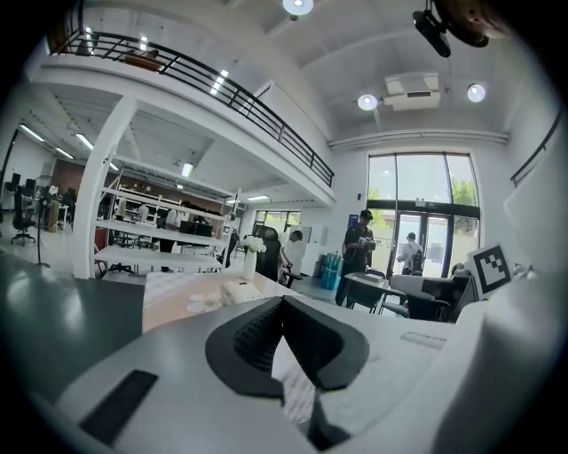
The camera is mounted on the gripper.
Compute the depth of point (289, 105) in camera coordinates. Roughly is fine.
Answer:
About 2.9 m from the camera.
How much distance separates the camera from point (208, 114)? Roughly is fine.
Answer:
About 1.5 m.
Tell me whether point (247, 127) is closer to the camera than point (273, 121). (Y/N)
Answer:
Y
